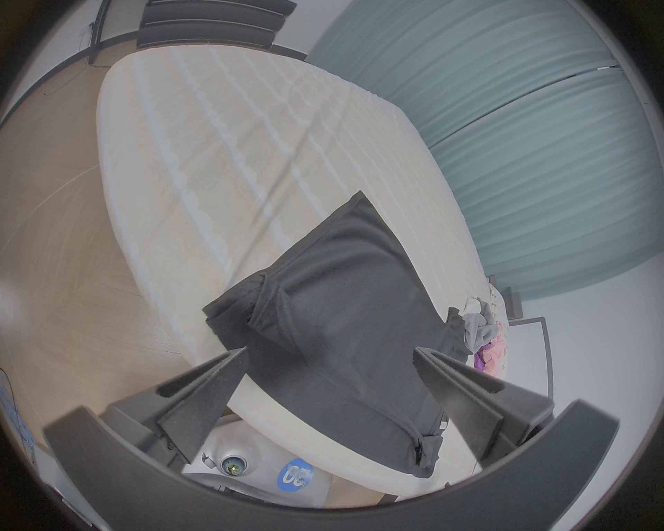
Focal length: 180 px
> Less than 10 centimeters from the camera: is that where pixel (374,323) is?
No
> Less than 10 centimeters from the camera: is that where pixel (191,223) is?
No
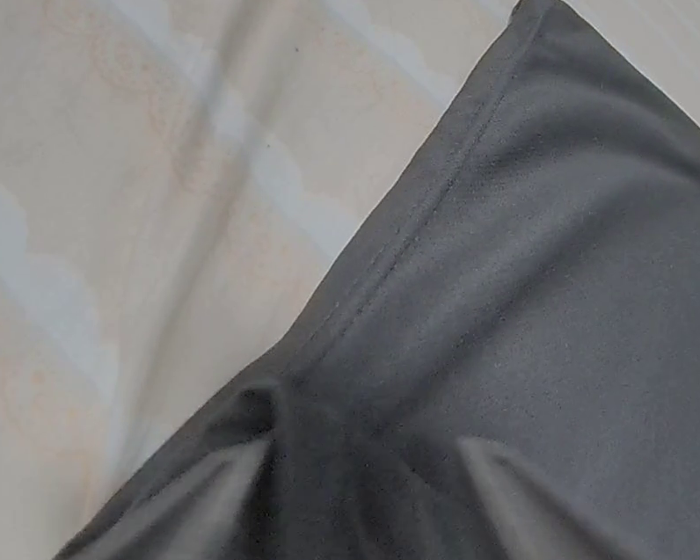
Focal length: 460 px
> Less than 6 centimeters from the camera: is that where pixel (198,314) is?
No
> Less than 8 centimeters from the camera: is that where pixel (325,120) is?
No
